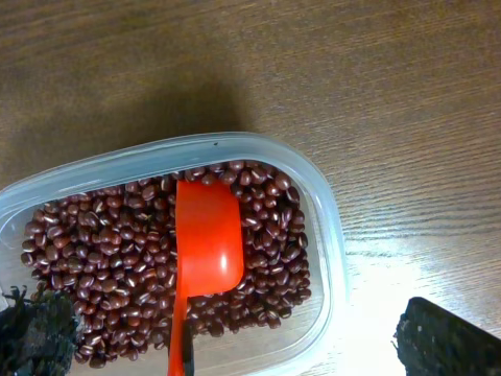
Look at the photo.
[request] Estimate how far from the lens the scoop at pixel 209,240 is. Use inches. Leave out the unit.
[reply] 5.8
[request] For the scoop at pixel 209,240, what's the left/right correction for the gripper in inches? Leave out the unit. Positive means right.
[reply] -0.6
